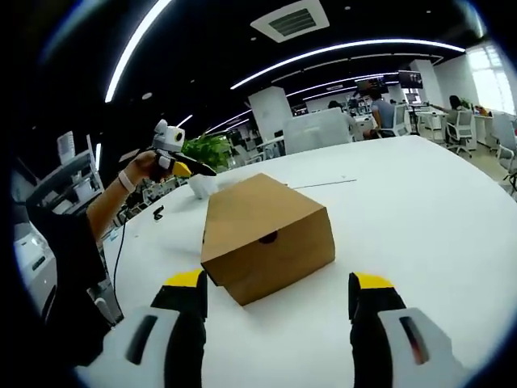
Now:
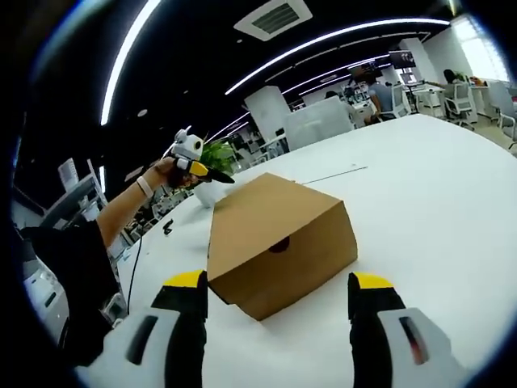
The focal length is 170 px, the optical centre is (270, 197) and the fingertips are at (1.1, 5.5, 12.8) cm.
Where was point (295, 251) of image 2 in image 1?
[281, 245]
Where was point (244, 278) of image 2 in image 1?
[234, 263]
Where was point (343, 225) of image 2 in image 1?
[324, 229]
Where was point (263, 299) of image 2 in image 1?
[247, 286]
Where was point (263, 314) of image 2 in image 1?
[246, 300]
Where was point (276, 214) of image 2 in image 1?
[266, 212]
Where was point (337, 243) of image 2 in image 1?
[317, 244]
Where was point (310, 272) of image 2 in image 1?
[292, 266]
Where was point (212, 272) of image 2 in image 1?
[205, 256]
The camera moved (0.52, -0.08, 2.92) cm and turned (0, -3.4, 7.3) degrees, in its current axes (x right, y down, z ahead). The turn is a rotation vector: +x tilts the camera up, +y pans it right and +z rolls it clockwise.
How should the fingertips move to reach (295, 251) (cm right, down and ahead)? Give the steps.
Same point in image 1: (281, 245)
Lens distortion: small
Without the rotation = (281, 245) rotated by (0, 3.4, -7.3) degrees = (297, 243)
Shift in y = 243 − 251 = -8 px, too small to triangulate
Depth ≈ 16.2 cm
Right of the camera ≈ 2.5 cm
Down from the camera ≈ 5.5 cm
From the fingertips = (right, down, depth) − fingertips = (2.5, 5.5, 16.2) − (1.1, 5.5, 12.8) = (1.4, 0.0, 3.4) cm
Between the fingers? no
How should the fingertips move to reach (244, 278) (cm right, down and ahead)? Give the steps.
Same point in image 1: (234, 263)
Lens distortion: too large to triangulate
Depth ≈ 15.3 cm
Right of the camera ≈ -2.6 cm
Down from the camera ≈ 8.0 cm
From the fingertips = (right, down, depth) − fingertips = (-2.6, 8.0, 15.3) − (1.1, 5.5, 12.8) = (-3.7, 2.5, 2.5) cm
Between the fingers? no
